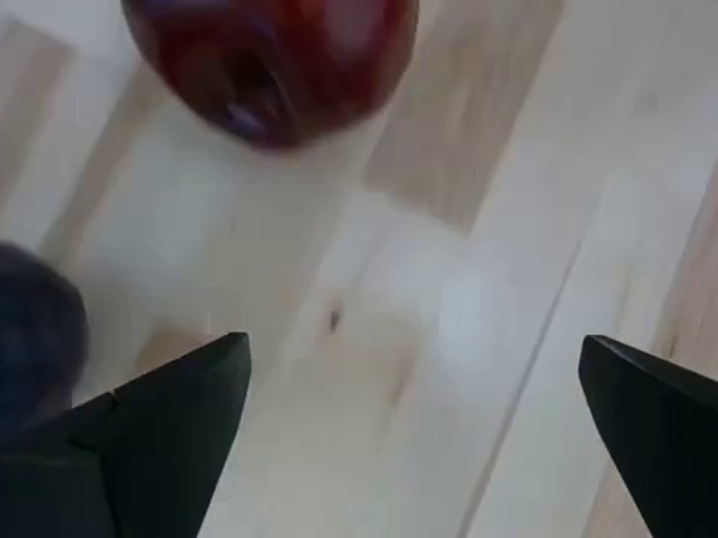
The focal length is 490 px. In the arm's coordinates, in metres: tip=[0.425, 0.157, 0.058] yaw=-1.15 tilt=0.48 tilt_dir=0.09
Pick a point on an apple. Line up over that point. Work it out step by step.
Apple: at (267, 60)
Where the gripper would land: (372, 341)
Gap right in the image ≈ -0.036 m
Gap up in the image ≈ 0.070 m
Image right, in the arm's axes = (cos(yaw), sin(yaw)) = (cos(-1.15), sin(-1.15)) = (0.408, -0.913)
Image up, in the arm's axes = (-sin(yaw), cos(yaw)) = (0.913, 0.408)
Move = gap right × image right + gap up × image up = -0.036 × (0.408, -0.913) + 0.070 × (0.913, 0.408) = (0.049, 0.061) m
New position = tip + move = (0.425, 0.157) + (0.049, 0.061) = (0.474, 0.218) m
Distance to move = √(0.049² + 0.061²) = 0.078 m
Already lined up (within 0.02 m)? 0.078 ≥ 0.02, so no
